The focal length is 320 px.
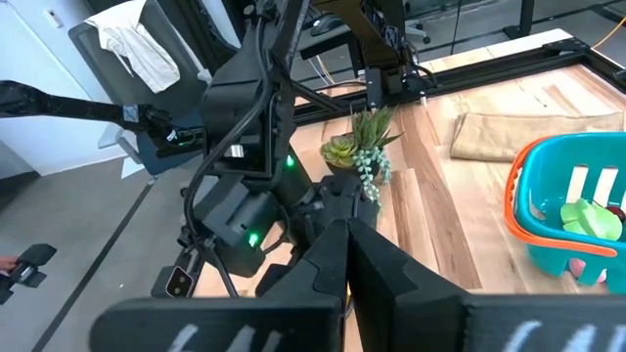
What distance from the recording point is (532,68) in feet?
2.14

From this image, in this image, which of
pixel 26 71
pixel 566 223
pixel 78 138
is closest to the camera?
pixel 566 223

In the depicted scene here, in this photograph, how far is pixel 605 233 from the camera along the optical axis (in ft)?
1.07

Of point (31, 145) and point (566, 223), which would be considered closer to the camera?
point (566, 223)

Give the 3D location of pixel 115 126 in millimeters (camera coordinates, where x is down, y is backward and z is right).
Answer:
(-261, -1634, -1058)

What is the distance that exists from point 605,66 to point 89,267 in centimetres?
263.3

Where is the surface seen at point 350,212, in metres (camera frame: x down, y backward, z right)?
(0.034, -0.306, 0.030)

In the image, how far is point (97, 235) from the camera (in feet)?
7.50

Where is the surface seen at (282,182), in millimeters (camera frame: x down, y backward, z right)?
(5, -279, -33)

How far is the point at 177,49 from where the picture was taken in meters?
1.80

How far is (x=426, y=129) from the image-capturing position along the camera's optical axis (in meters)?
0.62

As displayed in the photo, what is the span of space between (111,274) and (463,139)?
2.18 m

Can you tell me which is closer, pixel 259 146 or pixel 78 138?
pixel 259 146

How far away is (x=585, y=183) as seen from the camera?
385mm

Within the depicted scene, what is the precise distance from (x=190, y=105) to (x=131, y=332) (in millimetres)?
2106

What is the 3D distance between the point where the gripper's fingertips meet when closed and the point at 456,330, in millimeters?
72

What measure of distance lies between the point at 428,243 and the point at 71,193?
349.0 cm

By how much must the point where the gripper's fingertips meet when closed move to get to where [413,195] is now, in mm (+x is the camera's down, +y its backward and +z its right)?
(10, -398, 138)

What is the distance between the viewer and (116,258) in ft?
6.68

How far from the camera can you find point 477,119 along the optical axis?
575 millimetres

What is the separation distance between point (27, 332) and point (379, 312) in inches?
100.05

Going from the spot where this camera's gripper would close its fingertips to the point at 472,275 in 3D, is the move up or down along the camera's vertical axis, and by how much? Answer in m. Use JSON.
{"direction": "down", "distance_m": 0.101}

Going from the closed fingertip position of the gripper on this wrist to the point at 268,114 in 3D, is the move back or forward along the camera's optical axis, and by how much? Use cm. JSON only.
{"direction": "forward", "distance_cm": 13.8}

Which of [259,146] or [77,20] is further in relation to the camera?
[77,20]

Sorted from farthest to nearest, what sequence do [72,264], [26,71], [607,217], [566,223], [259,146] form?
[26,71], [72,264], [566,223], [607,217], [259,146]

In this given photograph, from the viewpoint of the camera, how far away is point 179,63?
1821mm

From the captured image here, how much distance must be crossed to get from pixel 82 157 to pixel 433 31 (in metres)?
3.80
